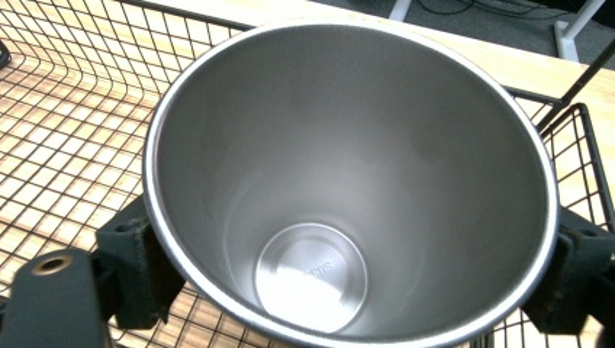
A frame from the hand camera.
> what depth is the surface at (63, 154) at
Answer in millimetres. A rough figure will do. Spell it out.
two hundred millimetres
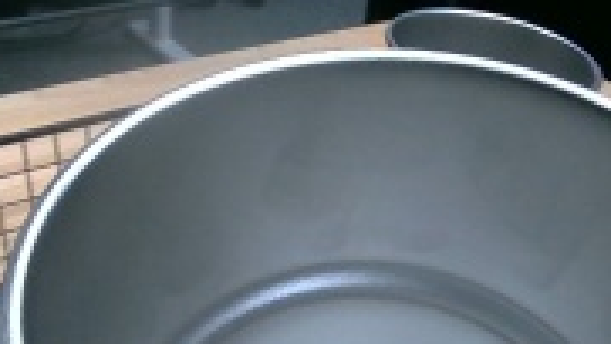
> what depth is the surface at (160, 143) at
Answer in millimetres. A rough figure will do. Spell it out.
eighty-two millimetres
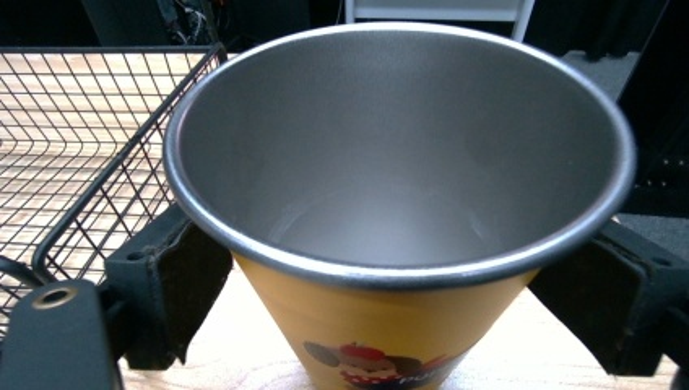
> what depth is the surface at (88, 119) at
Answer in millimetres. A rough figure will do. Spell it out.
two hundred eighty-seven millimetres
